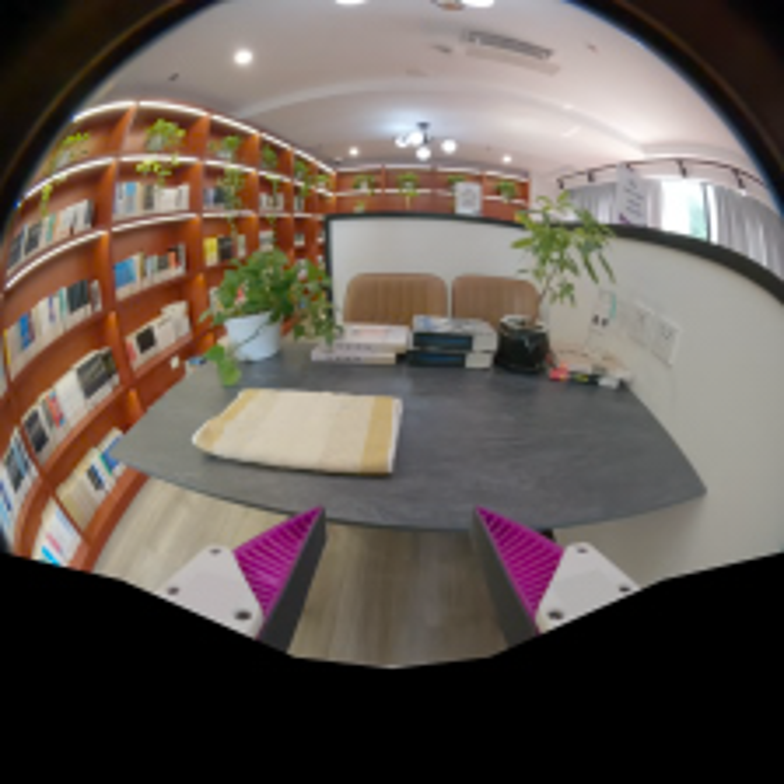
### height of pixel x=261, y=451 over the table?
About 1.8 cm

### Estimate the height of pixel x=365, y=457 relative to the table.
About 1.9 cm

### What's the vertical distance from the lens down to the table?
About 31.1 cm

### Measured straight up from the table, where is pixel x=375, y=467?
About 1.6 cm

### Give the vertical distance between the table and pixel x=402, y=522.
About 0.0 cm

